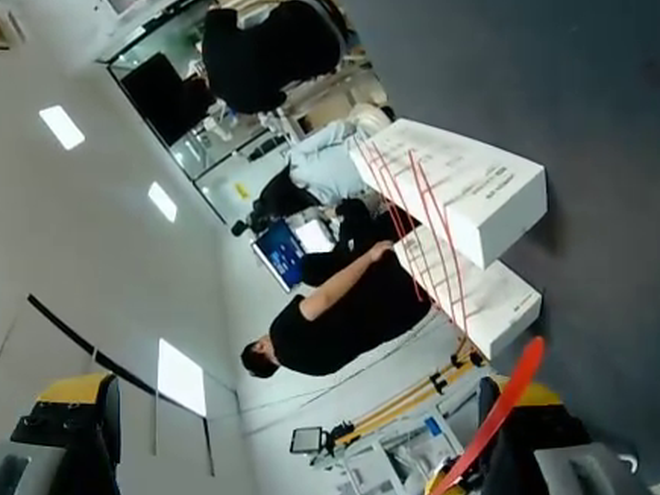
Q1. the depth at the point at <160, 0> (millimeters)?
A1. Roughly 2874 mm

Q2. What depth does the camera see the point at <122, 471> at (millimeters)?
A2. Roughly 1215 mm

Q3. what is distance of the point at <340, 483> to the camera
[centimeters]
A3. Roughly 205.9 cm

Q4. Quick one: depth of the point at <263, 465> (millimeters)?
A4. Roughly 2423 mm

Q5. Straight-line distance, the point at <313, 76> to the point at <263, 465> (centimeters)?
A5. Roughly 307.0 cm

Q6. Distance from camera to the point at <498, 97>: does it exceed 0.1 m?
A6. Yes

